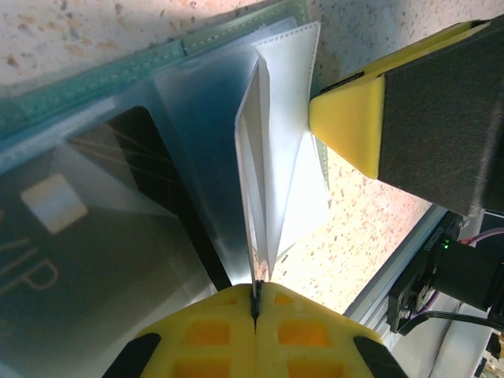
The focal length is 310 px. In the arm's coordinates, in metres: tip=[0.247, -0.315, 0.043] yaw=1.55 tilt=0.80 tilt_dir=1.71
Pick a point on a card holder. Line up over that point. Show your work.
Card holder: pixel (94, 79)
Spot straight below the gripper: (195, 258)
Gap right in the picture ~ -0.025 m
Gap up in the picture ~ 0.064 m
Picture right, in the arm's axes = (cos(yaw), sin(yaw)) = (cos(1.55), sin(1.55)) = (0.021, 1.000)
Picture up, in the arm's axes = (-sin(yaw), cos(yaw)) = (-1.000, 0.021)
Move = gap right * picture right + gap up * picture up = -0.025 * (0.021, 1.000) + 0.064 * (-1.000, 0.021) = (-0.065, -0.024) m
Target = tip + move = (0.247, -0.315) + (-0.065, -0.024) = (0.182, -0.339) m
Length of the move = sqrt((-0.065)**2 + (-0.024)**2) = 0.069 m
Lined up before the move (within 0.02 m)? 0.069 >= 0.02, so no
